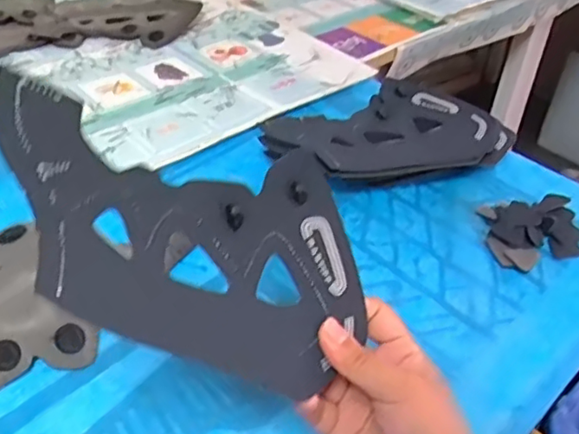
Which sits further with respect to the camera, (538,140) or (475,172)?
(538,140)

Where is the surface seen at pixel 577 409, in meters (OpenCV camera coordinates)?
(0.316, 0.212, 0.658)

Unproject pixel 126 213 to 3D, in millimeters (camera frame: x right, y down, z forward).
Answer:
(-73, -2, 275)

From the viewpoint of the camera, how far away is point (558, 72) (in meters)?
2.20

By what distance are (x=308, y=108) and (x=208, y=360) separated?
49.2 centimetres

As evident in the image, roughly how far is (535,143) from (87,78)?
211.7 cm

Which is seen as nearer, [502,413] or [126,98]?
[502,413]

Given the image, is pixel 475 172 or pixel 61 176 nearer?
pixel 61 176

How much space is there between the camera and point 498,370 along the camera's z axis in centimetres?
41.6

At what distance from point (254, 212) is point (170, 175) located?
316 millimetres

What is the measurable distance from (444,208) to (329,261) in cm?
25.9

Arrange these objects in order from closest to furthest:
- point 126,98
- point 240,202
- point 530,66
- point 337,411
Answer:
point 240,202
point 337,411
point 126,98
point 530,66

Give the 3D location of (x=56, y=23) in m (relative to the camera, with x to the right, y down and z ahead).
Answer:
(-0.314, -0.261, 0.830)

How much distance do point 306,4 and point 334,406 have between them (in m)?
0.79

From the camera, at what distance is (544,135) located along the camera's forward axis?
7.904ft

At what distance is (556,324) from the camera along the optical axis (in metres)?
0.46

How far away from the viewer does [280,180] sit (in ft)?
1.05

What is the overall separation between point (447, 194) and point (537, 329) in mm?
170

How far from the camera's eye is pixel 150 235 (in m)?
0.28

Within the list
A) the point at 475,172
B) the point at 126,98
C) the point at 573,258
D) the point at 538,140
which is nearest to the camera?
the point at 573,258

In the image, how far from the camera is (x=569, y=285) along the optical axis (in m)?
0.49

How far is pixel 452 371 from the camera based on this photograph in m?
0.41

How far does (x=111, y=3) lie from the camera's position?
0.92 m
